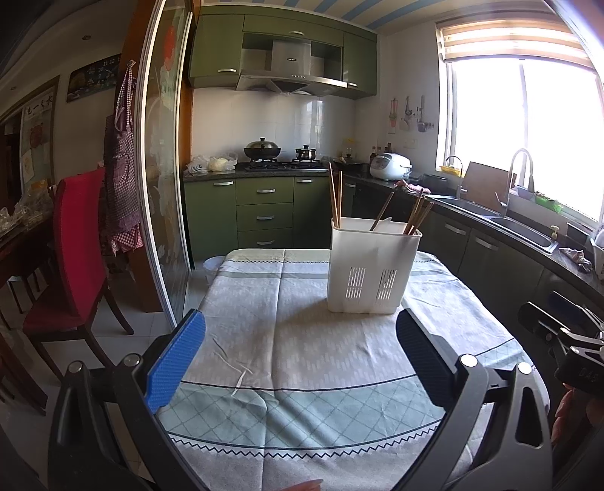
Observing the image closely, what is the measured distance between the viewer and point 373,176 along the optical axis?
1739 millimetres

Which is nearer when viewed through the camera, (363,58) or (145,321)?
(145,321)

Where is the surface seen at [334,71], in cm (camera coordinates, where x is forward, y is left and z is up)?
(179.4, -33.7, 174.1)

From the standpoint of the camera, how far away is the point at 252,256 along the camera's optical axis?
23.41 inches

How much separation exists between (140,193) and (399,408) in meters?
0.970

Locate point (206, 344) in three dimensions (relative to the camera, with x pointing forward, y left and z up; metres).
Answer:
(0.317, 0.144, -0.149)

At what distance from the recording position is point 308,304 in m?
0.426

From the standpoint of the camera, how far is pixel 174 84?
1.090 metres

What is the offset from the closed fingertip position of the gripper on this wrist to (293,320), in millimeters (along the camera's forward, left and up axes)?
(253, 12, -90)

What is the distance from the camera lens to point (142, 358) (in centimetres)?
6.5

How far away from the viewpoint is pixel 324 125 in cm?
226.0

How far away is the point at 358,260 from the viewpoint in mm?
356

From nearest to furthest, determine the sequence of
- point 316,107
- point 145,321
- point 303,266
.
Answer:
point 303,266, point 145,321, point 316,107

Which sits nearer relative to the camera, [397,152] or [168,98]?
[168,98]

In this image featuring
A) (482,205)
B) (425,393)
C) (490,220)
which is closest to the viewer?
(425,393)

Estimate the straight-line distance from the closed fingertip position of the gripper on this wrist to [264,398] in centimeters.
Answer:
19.3

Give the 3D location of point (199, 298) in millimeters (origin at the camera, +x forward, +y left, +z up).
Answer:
(1513, 710, -361)

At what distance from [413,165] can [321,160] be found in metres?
1.003

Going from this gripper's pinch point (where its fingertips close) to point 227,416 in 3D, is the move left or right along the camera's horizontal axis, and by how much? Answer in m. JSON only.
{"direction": "left", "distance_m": 0.085}

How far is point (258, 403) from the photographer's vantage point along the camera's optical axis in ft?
0.763

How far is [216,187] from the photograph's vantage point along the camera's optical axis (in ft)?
5.421

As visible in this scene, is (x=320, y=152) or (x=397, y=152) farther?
(x=320, y=152)

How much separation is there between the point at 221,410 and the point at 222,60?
84.09 inches

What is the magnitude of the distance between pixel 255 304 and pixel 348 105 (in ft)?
8.473

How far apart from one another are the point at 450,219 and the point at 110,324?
212.6 centimetres

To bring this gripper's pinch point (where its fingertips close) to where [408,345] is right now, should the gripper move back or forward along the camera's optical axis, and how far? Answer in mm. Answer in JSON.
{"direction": "back", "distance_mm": 38}

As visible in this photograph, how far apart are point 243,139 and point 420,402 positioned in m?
2.331
